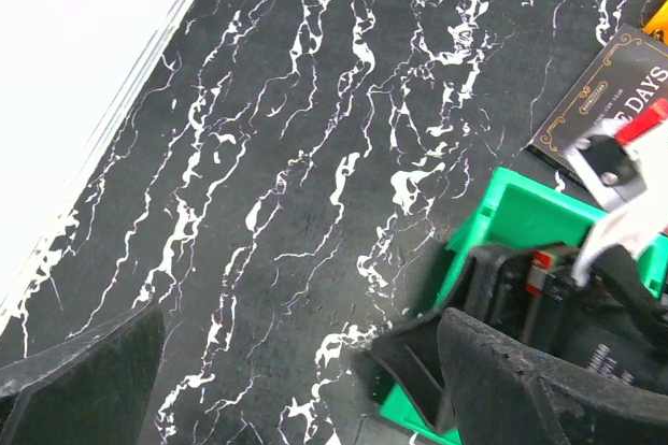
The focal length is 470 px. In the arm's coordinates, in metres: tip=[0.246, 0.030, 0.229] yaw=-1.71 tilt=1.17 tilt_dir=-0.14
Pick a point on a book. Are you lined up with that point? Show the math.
Book: pixel (637, 73)
Going straight down, the gripper lands at: (305, 366)
Error right in the image ≈ 0.293 m
Error up in the image ≈ 0.247 m
Image right, in the arm's axes = (cos(yaw), sin(yaw)) = (cos(-1.71), sin(-1.71)) = (-0.139, -0.990)
Image up, in the arm's axes = (-sin(yaw), cos(yaw)) = (0.990, -0.139)
Move = error right * image right + error up * image up = 0.293 * (-0.139, -0.990) + 0.247 * (0.990, -0.139) = (0.204, -0.324) m
Goal = tip + move = (0.246, 0.030) + (0.204, -0.324) = (0.450, -0.294) m
Length of the move = sqrt(0.204^2 + (-0.324)^2) = 0.383 m
Lined up (within 0.02 m)? 0.383 >= 0.02, so no
